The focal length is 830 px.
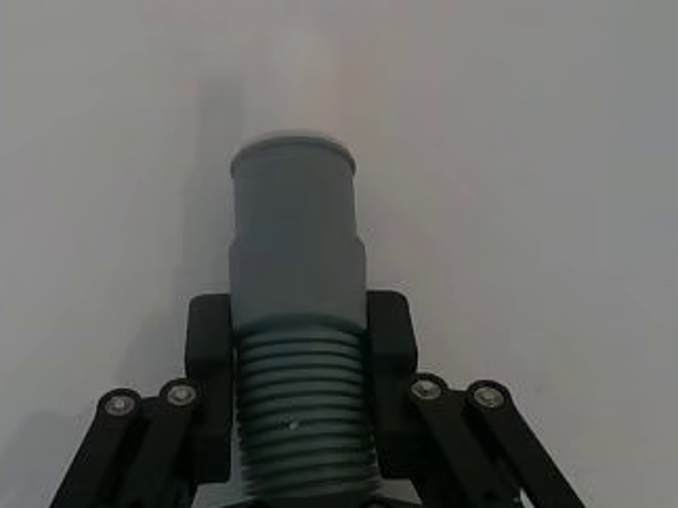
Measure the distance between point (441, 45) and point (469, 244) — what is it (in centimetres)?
5.3

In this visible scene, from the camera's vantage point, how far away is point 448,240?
0.17m

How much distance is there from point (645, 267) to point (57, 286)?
0.13 m

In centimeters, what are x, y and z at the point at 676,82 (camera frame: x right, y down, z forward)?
(8.1, -4.2, 20.5)

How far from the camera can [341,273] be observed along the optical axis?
159 mm

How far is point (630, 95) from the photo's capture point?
201mm

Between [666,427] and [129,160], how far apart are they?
0.13m

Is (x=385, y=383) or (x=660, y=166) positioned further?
(x=660, y=166)

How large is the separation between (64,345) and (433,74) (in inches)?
4.06

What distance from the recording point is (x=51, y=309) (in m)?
0.17

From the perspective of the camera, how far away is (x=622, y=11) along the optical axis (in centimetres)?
21.1

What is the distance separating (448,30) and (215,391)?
0.349ft

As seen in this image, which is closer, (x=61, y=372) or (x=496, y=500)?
(x=496, y=500)

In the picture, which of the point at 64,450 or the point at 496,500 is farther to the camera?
the point at 64,450

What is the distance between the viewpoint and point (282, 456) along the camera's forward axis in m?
0.14

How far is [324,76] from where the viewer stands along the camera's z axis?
0.609 feet

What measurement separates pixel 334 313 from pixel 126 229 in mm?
56

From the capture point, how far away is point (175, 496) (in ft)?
0.44

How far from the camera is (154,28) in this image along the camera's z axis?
7.93 inches

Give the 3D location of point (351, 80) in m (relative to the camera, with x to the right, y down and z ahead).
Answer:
(0.003, -0.040, 0.192)

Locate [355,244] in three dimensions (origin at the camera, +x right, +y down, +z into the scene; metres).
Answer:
(0.003, -0.002, 0.165)
